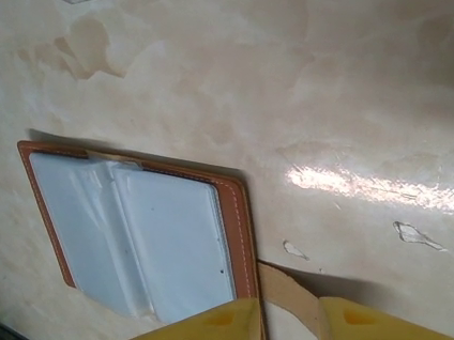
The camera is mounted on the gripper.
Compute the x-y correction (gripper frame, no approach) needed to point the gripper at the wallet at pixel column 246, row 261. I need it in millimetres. The sideways and vertical offset from the gripper's axis to the wallet at pixel column 246, row 261 is 18 millimetres to the left and 48 millimetres down.
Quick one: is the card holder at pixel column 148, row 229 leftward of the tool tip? Yep.
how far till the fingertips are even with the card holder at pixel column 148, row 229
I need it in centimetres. Roughly 9.9 centimetres ahead of the tips.
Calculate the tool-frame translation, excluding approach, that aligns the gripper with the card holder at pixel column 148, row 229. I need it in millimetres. The alignment correction needed for the card holder at pixel column 148, row 229 in the gripper's frame is 67 millimetres to the left and 46 millimetres down.
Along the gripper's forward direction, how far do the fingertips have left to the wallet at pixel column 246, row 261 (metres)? About 0.077 metres along the axis.
